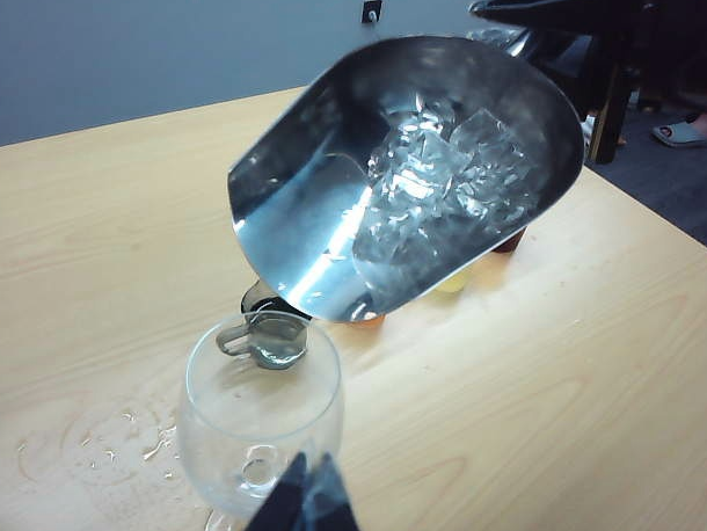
Comparing pixel (483, 126) with pixel (539, 379), the nearer to the camera is pixel (483, 126).
Pixel (23, 444) has a depth from the camera of 385 mm.
The picture puts pixel (427, 168) at a depth of 242 mm.
Looking at pixel (341, 12) and pixel (690, 297), the one further back is pixel (341, 12).
From the lens, pixel (238, 94) is about 2070 mm away.
The distance from pixel (690, 297) to pixel (539, 379) is 241 mm.
